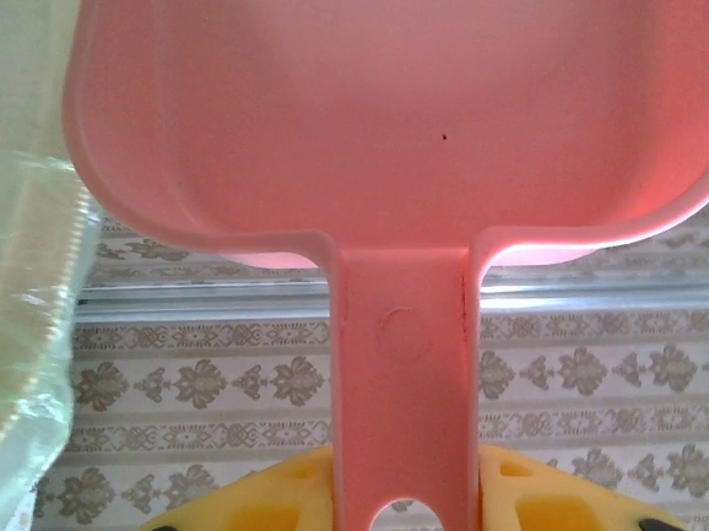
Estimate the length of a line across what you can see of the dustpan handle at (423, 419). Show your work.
Real size ≈ 2.3 cm
Opposite edges: (334, 419), (476, 419)
Size in pixels = 476 - 334 = 142 px
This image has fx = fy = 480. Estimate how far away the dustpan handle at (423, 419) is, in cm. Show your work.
Depth = focal length · real size / size in pixels = 480 · 2.3 / 142 = 7.8 cm
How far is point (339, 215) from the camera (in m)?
0.119
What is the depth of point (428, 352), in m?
0.080
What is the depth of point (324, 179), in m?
0.120
